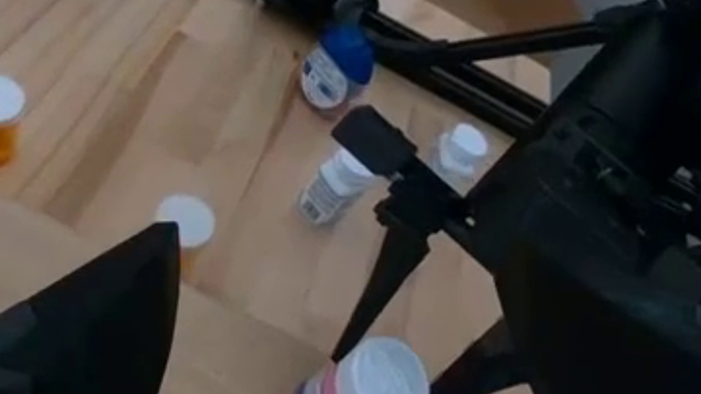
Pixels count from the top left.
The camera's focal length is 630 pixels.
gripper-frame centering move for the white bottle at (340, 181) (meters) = 0.032 right / 0.161 down
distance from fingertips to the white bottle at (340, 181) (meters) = 0.445
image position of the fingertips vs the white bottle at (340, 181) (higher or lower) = lower
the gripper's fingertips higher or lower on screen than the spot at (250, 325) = higher
